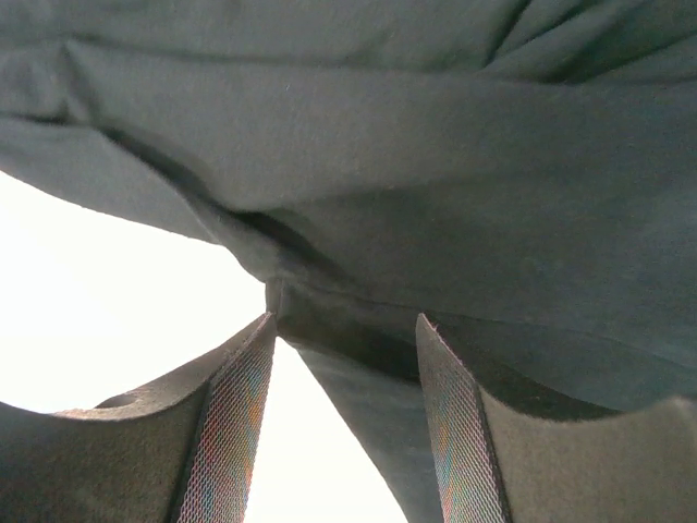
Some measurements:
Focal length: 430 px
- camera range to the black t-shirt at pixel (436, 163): 13.8 cm
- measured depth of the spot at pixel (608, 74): 11.1 cm
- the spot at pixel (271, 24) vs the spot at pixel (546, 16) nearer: the spot at pixel (546, 16)
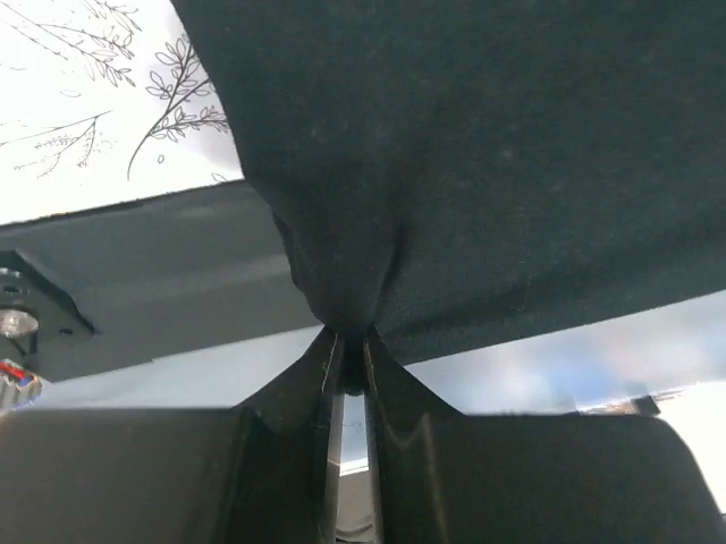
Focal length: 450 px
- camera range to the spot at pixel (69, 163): 15.6 cm
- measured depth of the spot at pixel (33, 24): 12.0 cm
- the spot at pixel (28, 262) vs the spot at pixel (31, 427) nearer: the spot at pixel (31, 427)
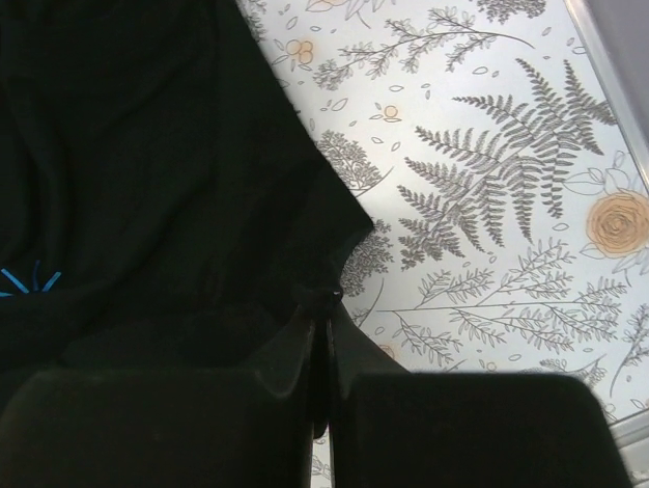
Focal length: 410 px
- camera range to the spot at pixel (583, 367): 26.5 cm
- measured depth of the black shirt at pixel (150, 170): 26.1 cm
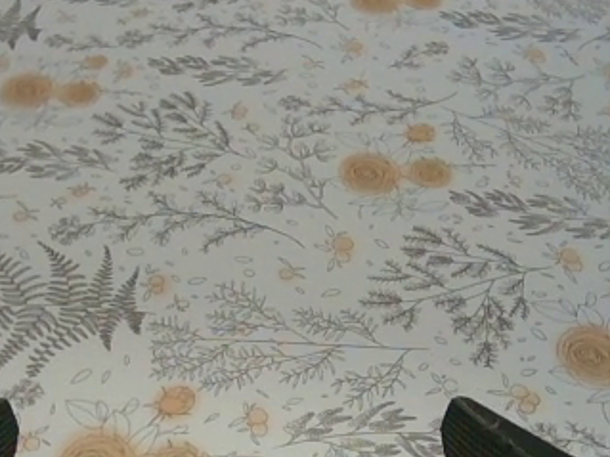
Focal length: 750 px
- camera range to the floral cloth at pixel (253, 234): 47.6 cm
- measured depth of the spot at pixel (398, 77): 58.6 cm
